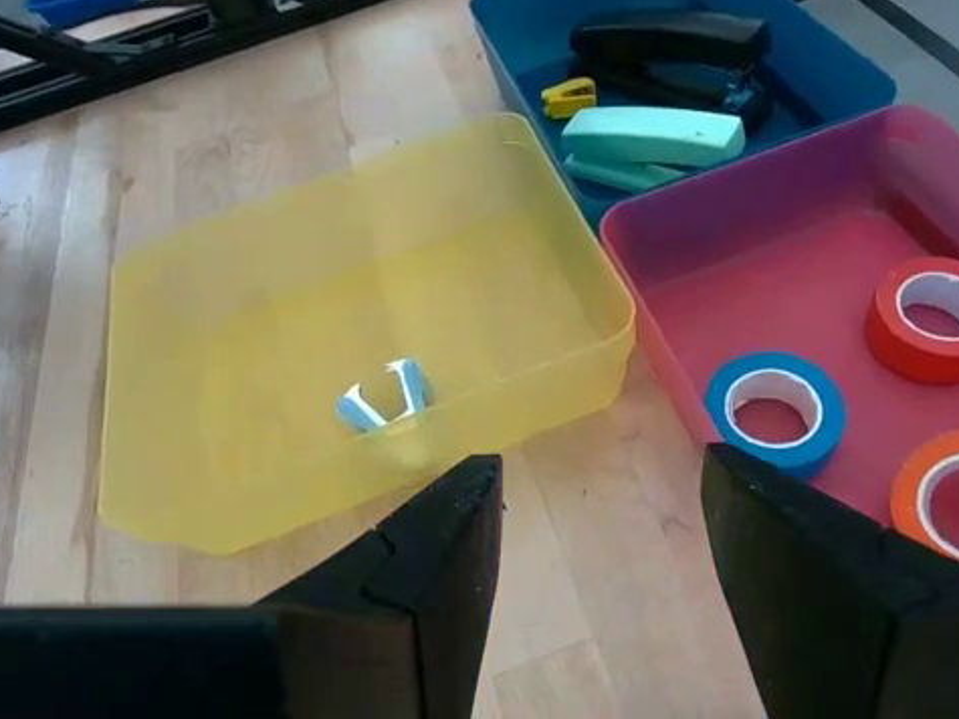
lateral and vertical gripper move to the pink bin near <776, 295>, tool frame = 4.8 in right / 1.5 in down
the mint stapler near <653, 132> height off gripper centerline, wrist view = 1.9 in up
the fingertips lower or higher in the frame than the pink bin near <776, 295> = lower
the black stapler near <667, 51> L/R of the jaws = right
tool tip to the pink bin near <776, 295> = 11.3 in
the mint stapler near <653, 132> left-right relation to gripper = right
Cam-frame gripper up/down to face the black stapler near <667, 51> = up
